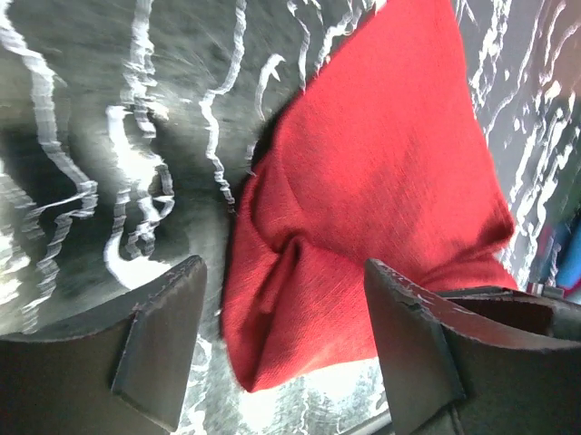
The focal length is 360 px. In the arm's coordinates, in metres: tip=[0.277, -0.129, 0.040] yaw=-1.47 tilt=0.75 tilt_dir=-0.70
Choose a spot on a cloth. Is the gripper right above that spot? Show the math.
Cloth: pixel (376, 169)
Spot straight below the gripper: (254, 242)
Offset right in the image ≈ 0.082 m
Offset up in the image ≈ 0.026 m
Image right, in the arm's axes = (cos(yaw), sin(yaw)) = (cos(-1.47), sin(-1.47)) = (0.101, -0.995)
Image up, in the arm's axes = (-sin(yaw), cos(yaw)) = (0.995, 0.101)
Move = offset right × image right + offset up × image up = 0.082 × (0.101, -0.995) + 0.026 × (0.995, 0.101) = (0.034, -0.079) m
Goal = tip + move = (0.277, -0.129) + (0.034, -0.079) = (0.311, -0.208) m
Length of the move = √(0.034² + (-0.079)²) = 0.086 m
Lined up (within 0.02 m)? 0.086 ≥ 0.02, so no
